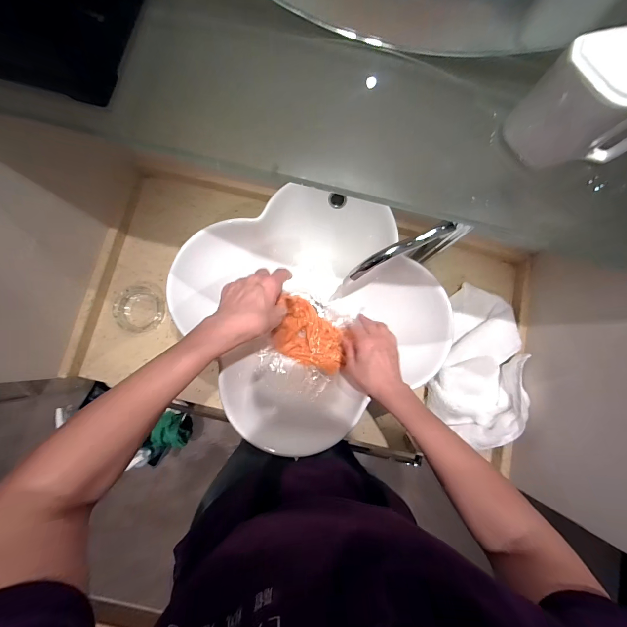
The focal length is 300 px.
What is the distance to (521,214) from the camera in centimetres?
61.6

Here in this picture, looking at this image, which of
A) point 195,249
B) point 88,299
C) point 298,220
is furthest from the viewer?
point 88,299

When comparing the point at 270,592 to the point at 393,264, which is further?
the point at 393,264

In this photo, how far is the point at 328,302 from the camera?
0.66m

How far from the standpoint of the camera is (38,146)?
19.31 inches

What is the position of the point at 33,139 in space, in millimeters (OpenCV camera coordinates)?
(-450, -278, 479)

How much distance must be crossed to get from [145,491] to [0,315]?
3.301 ft

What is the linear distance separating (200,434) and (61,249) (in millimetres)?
998

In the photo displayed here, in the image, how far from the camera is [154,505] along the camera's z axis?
3.986 feet

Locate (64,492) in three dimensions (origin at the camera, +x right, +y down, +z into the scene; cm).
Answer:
(-20.8, 15.0, 24.9)

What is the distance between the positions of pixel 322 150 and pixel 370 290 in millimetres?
284

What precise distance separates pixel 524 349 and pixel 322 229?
525mm

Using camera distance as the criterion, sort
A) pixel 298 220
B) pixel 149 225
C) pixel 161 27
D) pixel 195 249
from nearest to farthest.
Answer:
pixel 161 27 < pixel 195 249 < pixel 298 220 < pixel 149 225

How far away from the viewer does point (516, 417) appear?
618 mm

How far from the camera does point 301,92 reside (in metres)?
0.42

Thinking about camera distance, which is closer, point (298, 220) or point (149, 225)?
point (298, 220)

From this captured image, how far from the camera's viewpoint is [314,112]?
17.10 inches

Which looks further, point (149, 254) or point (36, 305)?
point (149, 254)

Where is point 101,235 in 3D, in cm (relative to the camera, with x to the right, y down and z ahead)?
(-47.0, -17.3, 66.2)

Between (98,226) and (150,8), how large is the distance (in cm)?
47.5

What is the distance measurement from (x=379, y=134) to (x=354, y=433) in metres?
0.59

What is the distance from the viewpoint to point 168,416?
1186 millimetres

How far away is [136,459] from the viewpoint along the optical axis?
3.536ft
